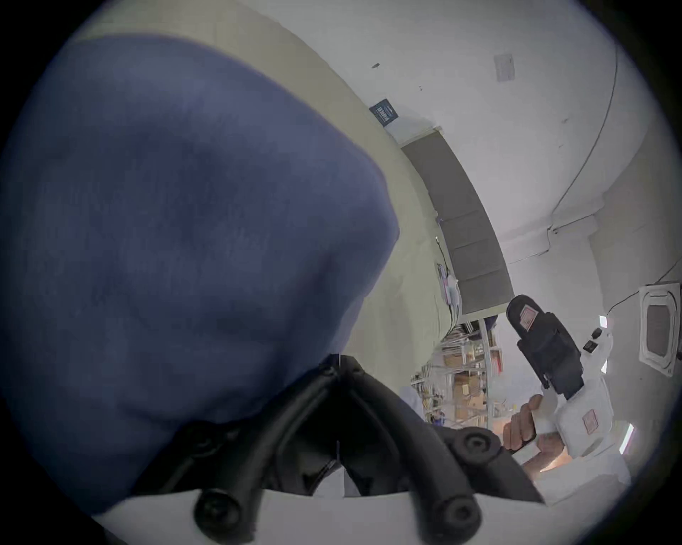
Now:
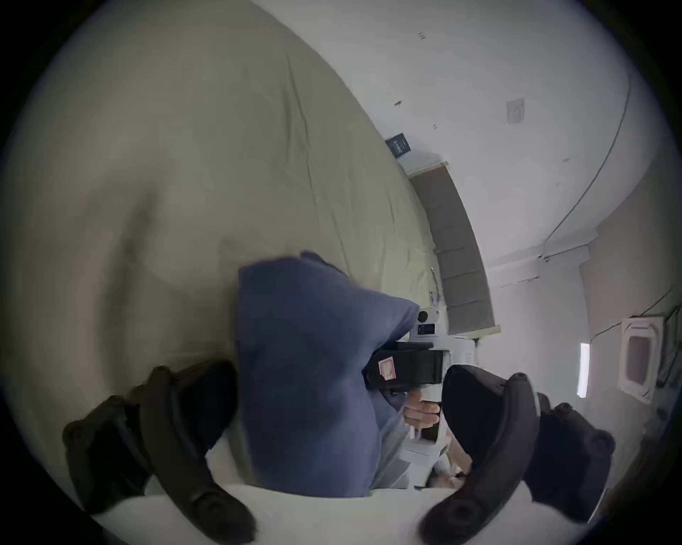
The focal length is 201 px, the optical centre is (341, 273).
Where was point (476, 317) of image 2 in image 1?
[493, 291]
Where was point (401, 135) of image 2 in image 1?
[385, 101]
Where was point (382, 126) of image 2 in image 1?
[363, 93]
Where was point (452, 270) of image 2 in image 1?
[460, 239]
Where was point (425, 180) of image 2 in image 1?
[418, 147]
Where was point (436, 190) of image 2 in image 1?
[432, 155]
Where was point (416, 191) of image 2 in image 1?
[410, 159]
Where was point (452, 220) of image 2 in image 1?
[453, 186]
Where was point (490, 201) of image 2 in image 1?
[493, 169]
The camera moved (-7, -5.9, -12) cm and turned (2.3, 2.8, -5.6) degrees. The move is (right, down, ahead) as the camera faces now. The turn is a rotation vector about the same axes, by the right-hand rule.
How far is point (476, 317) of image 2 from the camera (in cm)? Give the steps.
In image 1: (493, 291)
Lens distortion: too large to triangulate
Depth by eye ≈ 94.2 cm
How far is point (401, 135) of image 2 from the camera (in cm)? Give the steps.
In image 1: (385, 101)
Lens distortion: too large to triangulate
Depth by eye ≈ 103.6 cm
